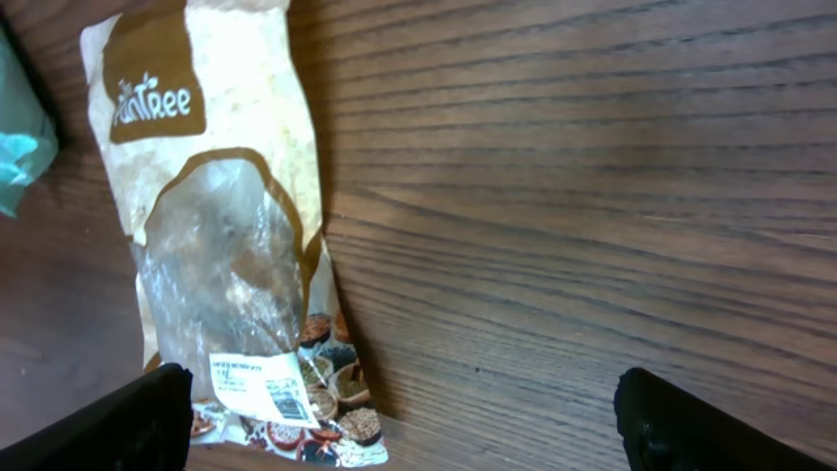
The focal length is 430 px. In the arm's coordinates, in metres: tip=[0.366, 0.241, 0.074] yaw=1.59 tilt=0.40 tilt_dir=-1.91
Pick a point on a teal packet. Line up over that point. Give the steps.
Teal packet: at (28, 132)
Going straight down, the gripper lands at: (491, 267)
Error right in the image ~ -0.239 m
Error up in the image ~ 0.048 m
Image right, in the arm's axes = (cos(yaw), sin(yaw)) = (cos(1.59), sin(1.59)) = (-0.019, 1.000)
Image up, in the arm's axes = (-sin(yaw), cos(yaw)) = (-1.000, -0.019)
Move = error right * image right + error up * image up = -0.239 * (-0.019, 1.000) + 0.048 * (-1.000, -0.019) = (-0.043, -0.240) m
Goal = tip + move = (0.366, 0.241) + (-0.043, -0.240) = (0.323, 0.001) m
Length of the move = sqrt((-0.043)**2 + (-0.240)**2) = 0.244 m
Lined up to begin with (within 0.02 m)? 0.244 >= 0.02, so no
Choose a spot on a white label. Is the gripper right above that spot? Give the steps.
White label: at (256, 381)
Going straight down, the gripper lands at: (491, 267)
Error right in the image ~ -0.093 m
Error up in the image ~ -0.055 m
Image right, in the arm's axes = (cos(yaw), sin(yaw)) = (cos(1.59), sin(1.59)) = (-0.019, 1.000)
Image up, in the arm's axes = (-sin(yaw), cos(yaw)) = (-1.000, -0.019)
Move = error right * image right + error up * image up = -0.093 * (-0.019, 1.000) + (-0.055) * (-1.000, -0.019) = (0.057, -0.092) m
Goal = tip + move = (0.366, 0.241) + (0.057, -0.092) = (0.423, 0.149) m
Length of the move = sqrt(0.057**2 + (-0.092)**2) = 0.108 m
Lined up (within 0.02 m)? 0.108 >= 0.02, so no
